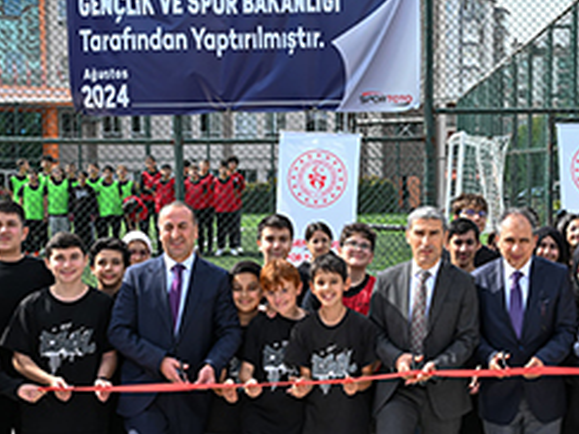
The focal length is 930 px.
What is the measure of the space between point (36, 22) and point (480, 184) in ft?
30.8

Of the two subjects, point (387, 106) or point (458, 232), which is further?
point (387, 106)

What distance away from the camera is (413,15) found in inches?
324

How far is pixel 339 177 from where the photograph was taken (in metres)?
8.01

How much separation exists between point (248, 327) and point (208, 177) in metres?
10.9

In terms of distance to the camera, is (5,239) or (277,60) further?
(277,60)

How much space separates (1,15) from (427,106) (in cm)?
404

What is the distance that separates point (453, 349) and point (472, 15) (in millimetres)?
5792

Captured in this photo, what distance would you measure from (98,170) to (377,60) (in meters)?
9.99

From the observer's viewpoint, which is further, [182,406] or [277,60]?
[277,60]

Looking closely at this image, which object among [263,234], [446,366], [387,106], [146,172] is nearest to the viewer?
[446,366]

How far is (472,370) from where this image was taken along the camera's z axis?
5025mm

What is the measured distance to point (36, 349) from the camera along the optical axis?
520cm

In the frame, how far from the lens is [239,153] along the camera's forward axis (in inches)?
761

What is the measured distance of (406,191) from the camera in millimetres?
19358

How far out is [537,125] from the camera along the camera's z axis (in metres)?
15.4

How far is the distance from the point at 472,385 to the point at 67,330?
224 cm

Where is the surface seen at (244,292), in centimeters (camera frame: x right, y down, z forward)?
(-25, 43, 534)

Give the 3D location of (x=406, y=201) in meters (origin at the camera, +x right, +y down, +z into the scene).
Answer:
(2.44, -0.32, 19.32)

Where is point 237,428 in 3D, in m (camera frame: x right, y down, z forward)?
(-0.29, 1.18, 5.23)

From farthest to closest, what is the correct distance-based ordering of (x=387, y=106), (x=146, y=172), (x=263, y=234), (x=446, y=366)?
(x=146, y=172)
(x=387, y=106)
(x=263, y=234)
(x=446, y=366)

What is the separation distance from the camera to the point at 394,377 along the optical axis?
5.06 m

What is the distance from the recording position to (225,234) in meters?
16.1
